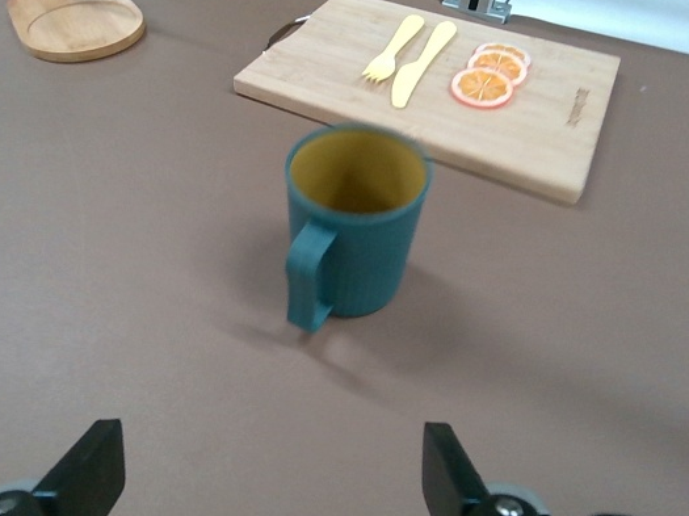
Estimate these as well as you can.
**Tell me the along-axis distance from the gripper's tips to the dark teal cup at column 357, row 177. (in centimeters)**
18.4 cm or so.

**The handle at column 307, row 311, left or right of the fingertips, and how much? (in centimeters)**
Approximately 1.2 cm to the right.

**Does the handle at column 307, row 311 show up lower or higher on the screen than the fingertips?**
The handle at column 307, row 311 is higher in the frame.

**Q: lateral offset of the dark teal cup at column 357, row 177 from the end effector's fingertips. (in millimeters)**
Around 45 mm to the right.

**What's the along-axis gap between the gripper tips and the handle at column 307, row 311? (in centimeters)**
Approx. 14.8 cm.

